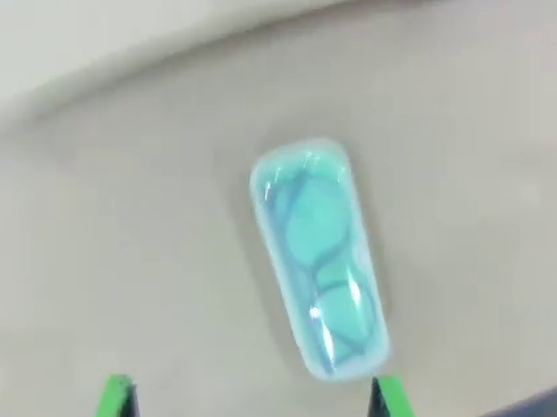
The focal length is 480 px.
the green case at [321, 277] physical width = 6.3 centimetres
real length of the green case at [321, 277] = 16.4 centimetres
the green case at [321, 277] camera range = 30.4 centimetres
